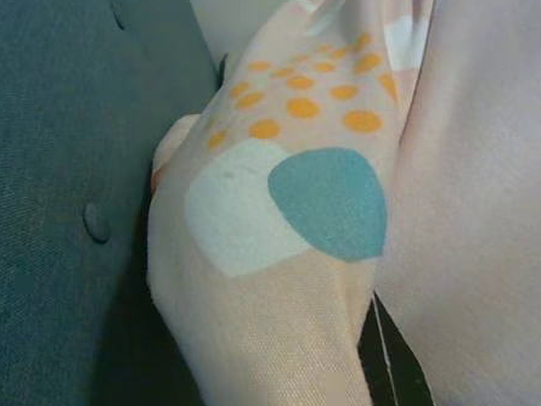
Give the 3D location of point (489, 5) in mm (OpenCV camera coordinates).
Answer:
(56, -50, 126)

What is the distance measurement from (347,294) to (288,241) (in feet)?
0.037

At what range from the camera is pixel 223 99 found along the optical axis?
120 millimetres

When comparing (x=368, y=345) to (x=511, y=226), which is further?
(x=511, y=226)

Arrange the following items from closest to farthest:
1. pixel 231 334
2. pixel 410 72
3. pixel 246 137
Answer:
pixel 231 334 → pixel 246 137 → pixel 410 72

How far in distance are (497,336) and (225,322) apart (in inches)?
2.07

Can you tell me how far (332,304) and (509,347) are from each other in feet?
0.131

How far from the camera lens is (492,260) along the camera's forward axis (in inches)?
3.81

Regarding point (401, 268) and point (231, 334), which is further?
point (401, 268)

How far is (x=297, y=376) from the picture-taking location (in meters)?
0.062

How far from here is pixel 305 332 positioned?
2.56 inches

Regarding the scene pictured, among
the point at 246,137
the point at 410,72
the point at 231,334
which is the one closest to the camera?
the point at 231,334

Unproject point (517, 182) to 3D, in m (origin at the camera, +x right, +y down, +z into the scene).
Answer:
(0.052, -0.004, 0.105)

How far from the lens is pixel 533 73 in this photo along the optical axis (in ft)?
0.381

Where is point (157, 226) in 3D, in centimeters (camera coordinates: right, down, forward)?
(-1.9, 0.4, 8.5)

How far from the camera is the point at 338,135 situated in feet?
0.292

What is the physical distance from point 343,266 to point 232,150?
0.029m

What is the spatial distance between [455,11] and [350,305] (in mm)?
91

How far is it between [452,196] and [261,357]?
2.44 inches

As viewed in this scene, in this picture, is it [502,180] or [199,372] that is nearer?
[199,372]

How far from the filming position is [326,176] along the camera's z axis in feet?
0.258

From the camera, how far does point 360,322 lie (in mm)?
73

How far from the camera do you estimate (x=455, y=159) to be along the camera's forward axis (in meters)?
0.109
